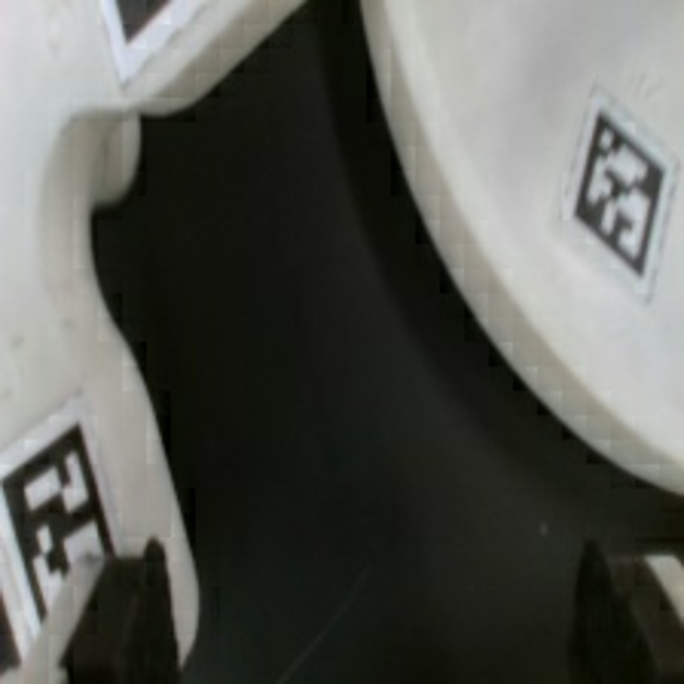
Range to the point at <374, 148>?
a) 33 cm
b) 13 cm
c) 21 cm
-> b) 13 cm
the camera and the point at <557, 65> less than 28 cm apart?
a) Yes
b) No
-> a) Yes
Going by depth from the camera, is the point at <96, 404> the nearer one relative to the point at <654, 483>?
a) No
b) Yes
-> b) Yes
Say the depth of the point at <288, 111>.
a) 13 cm
b) 7 cm
-> a) 13 cm
